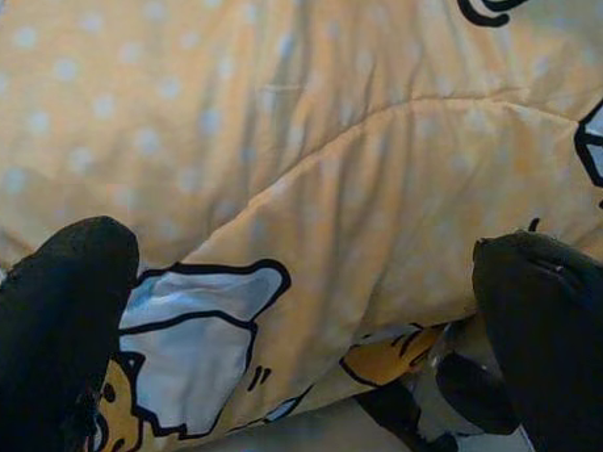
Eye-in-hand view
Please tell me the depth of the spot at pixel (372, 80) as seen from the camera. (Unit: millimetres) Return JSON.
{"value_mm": 266}
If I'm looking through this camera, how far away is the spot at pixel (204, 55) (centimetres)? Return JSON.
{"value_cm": 24.4}
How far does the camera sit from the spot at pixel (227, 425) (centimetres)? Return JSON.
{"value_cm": 38.2}
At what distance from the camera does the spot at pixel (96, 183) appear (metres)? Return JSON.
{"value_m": 0.229}
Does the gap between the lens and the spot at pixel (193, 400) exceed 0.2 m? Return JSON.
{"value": true}
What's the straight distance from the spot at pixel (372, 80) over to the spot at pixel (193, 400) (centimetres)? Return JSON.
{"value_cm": 21.2}
